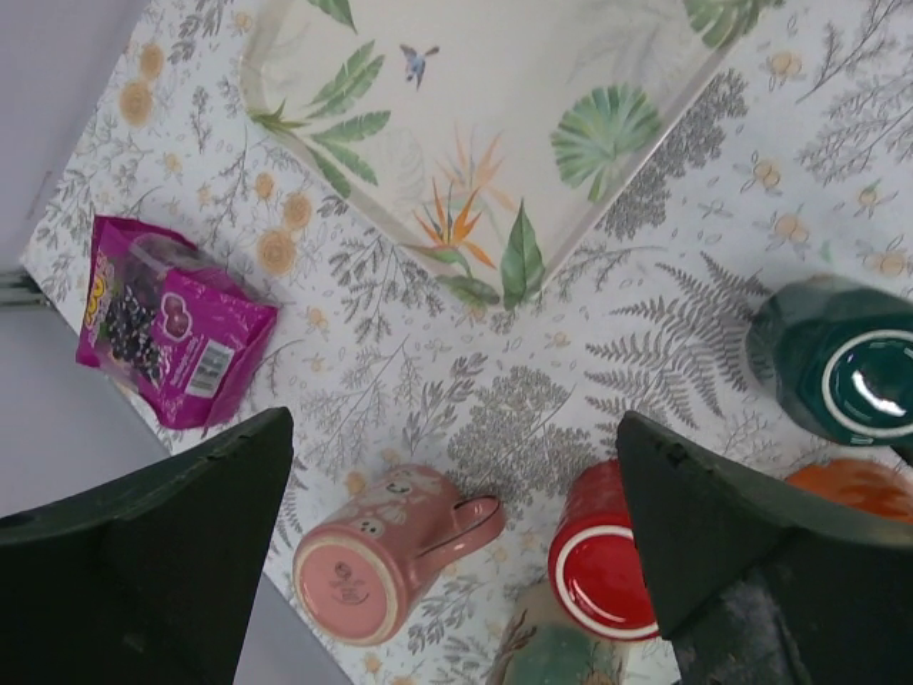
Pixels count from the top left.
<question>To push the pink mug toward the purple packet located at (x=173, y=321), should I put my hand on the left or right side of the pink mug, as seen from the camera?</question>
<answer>Right</answer>
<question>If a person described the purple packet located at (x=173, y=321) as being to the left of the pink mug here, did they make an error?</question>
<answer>No</answer>
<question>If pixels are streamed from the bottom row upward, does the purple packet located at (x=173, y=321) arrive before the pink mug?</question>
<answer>No</answer>
